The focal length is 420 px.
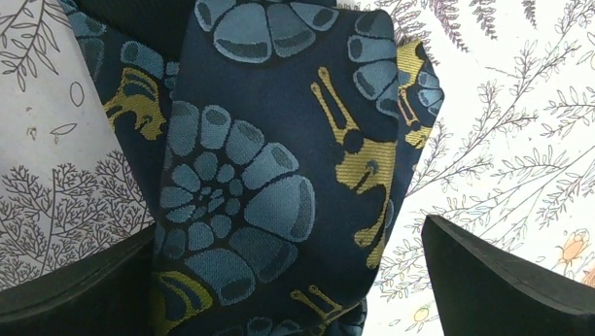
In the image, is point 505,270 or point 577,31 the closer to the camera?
point 505,270

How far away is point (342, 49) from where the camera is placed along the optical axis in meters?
0.106

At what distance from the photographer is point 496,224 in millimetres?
194

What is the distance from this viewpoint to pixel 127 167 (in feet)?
0.465

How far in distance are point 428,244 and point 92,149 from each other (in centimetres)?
11.6

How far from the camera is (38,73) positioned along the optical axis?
0.125 meters

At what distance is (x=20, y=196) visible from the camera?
0.137 m

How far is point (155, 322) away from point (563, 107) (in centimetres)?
18.0

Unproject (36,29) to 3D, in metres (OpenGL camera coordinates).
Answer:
(-0.074, 0.039, -0.121)

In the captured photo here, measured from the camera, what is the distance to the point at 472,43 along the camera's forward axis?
15.5 cm

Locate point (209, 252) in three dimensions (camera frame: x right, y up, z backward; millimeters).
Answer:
(-22, -22, -107)

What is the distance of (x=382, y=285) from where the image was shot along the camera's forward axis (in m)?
0.191

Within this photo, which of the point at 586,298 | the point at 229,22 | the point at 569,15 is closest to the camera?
the point at 586,298

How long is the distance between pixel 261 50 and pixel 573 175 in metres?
0.170

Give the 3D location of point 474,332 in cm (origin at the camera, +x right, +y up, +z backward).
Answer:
(4.4, -4.1, -10.2)

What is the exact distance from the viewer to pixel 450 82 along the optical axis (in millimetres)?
159

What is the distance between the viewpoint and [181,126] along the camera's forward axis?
0.104 meters

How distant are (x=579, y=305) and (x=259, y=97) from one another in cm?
7.9

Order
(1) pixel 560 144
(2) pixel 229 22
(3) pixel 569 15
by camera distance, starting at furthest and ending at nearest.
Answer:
1. (1) pixel 560 144
2. (3) pixel 569 15
3. (2) pixel 229 22

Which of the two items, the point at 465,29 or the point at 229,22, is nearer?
the point at 229,22

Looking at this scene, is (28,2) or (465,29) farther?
(465,29)

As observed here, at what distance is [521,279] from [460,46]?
0.098 metres
